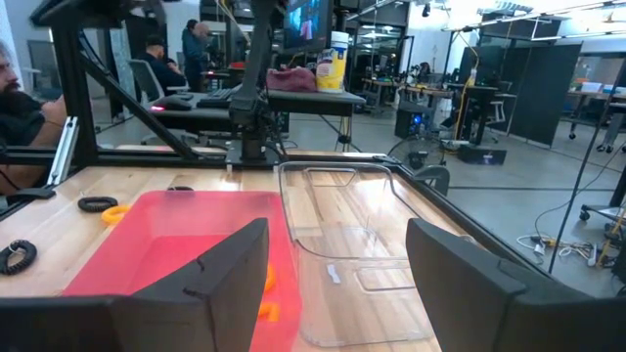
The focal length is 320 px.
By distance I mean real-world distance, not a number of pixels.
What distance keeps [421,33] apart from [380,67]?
0.782 m

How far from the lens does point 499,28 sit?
4.638 m

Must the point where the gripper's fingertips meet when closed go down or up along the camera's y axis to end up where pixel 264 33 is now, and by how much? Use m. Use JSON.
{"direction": "up", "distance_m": 0.333}

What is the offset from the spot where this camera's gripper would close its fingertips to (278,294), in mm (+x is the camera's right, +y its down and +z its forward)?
(-46, 114, 249)

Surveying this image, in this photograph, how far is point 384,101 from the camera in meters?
5.265

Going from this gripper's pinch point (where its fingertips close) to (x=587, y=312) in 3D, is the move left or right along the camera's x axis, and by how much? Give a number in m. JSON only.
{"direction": "right", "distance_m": 0.030}

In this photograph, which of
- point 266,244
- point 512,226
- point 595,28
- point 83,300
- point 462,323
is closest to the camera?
point 83,300

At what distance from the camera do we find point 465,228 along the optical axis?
0.543 m

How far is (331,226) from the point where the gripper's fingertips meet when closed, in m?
0.415

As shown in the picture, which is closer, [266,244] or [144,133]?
[266,244]

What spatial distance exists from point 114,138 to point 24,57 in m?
1.337

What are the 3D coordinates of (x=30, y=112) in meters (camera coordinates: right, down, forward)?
(-1.052, -0.245, 1.178)

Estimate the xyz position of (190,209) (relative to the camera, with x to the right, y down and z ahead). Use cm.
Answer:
(-16.8, 4.5, 44.3)

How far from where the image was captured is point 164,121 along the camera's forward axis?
1.011 meters

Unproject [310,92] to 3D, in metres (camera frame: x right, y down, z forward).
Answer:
(0.003, -0.298, 1.103)

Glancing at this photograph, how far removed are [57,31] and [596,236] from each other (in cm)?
331.3

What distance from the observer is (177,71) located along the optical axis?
3.311 m

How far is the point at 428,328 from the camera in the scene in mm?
334

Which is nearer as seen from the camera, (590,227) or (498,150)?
(590,227)

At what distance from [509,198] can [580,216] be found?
0.553 m

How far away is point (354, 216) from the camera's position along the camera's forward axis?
56.0 centimetres

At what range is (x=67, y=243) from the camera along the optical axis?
1.370 feet

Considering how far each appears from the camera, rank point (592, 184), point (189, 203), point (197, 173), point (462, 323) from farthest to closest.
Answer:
point (592, 184) → point (197, 173) → point (189, 203) → point (462, 323)

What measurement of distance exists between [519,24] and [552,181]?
255.2 centimetres

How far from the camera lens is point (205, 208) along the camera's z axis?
446 mm

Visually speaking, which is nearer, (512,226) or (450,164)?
(512,226)

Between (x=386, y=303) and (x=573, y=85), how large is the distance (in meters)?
5.811
